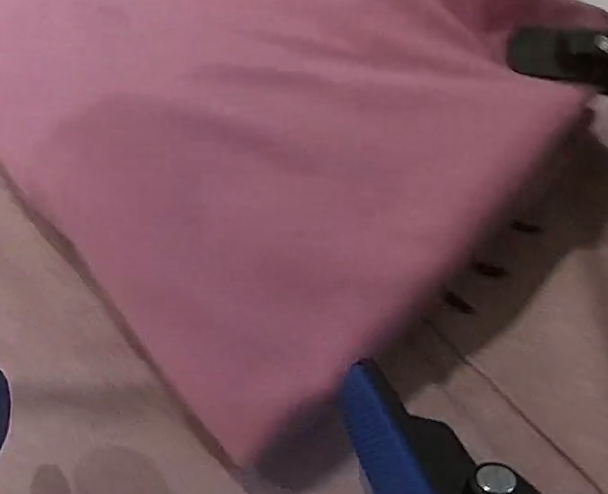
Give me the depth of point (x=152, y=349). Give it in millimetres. 133 millimetres, roughly.
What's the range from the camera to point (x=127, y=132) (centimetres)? The depth is 15.9 centimetres.
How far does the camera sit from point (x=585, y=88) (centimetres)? Point (x=585, y=88) sits about 17.5 centimetres away.
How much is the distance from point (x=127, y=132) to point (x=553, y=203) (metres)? Straight line: 0.154 metres.
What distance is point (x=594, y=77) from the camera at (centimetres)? I'd say 17.2 centimetres.
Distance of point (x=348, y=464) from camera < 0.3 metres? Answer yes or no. Yes
